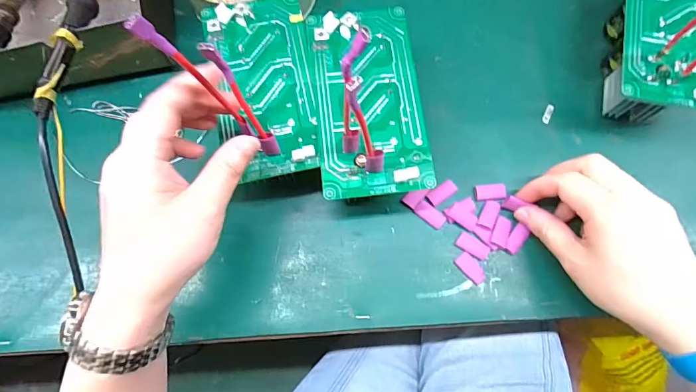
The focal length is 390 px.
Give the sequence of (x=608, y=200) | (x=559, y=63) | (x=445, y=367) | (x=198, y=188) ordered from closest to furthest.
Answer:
(x=198, y=188)
(x=608, y=200)
(x=559, y=63)
(x=445, y=367)

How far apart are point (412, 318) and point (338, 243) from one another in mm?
81

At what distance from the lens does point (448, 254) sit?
1.011 feet

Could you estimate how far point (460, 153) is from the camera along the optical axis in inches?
13.43

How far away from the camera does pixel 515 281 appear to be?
0.996 feet

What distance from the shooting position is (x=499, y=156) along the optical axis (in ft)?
1.095

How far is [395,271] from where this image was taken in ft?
1.009

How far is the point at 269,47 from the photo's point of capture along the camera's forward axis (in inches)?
12.08

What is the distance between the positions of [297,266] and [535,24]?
311mm

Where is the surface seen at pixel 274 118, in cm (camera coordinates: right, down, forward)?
(-5.5, -5.8, 29.0)

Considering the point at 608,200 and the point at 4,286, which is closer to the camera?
the point at 608,200

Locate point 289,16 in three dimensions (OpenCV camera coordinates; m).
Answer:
(-0.047, -0.144, 0.312)

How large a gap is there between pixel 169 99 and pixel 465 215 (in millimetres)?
228

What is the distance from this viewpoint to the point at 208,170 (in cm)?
22.6

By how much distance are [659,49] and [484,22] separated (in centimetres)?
13.9

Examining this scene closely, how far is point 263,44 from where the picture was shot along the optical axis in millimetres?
308

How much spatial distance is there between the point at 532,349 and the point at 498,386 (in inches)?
2.15

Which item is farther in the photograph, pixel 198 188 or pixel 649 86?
pixel 649 86

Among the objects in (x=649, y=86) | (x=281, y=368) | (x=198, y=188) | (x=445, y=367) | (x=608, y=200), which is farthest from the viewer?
(x=281, y=368)

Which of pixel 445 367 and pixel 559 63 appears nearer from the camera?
pixel 559 63

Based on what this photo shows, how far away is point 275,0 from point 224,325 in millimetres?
264

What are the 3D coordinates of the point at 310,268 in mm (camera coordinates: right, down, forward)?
(-30, 58, 310)

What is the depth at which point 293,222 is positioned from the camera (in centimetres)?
32.4
